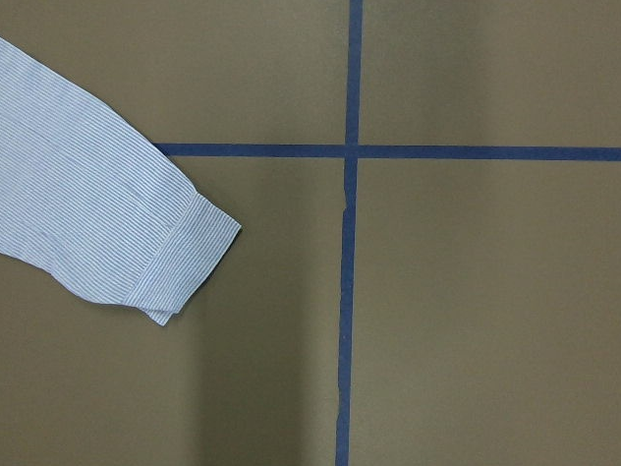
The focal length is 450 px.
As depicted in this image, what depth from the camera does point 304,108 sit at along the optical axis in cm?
35.2

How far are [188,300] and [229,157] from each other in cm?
11.8

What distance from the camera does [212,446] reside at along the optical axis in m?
0.357

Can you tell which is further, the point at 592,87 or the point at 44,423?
the point at 44,423

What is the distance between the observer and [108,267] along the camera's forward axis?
36.1 cm

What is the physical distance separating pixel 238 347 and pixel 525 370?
21.6cm

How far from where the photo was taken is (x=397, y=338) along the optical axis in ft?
1.130

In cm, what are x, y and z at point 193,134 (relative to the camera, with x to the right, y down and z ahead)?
(-9.3, -7.9, 36.1)

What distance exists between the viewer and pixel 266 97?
355mm

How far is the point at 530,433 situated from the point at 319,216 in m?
0.223

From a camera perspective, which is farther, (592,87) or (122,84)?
(122,84)

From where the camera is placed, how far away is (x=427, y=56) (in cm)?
34.4

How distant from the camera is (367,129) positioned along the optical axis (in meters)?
0.348

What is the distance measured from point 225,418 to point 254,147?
21.3cm

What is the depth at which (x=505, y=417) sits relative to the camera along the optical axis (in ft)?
1.104

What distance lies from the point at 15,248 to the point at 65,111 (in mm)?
119

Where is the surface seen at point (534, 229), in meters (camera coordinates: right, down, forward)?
(0.165, -0.003, 0.336)

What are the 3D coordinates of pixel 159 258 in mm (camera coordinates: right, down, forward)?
(-119, 20, 358)

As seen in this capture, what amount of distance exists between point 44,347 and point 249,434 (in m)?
0.181

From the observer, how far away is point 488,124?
339 mm

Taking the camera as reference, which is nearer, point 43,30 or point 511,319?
point 511,319
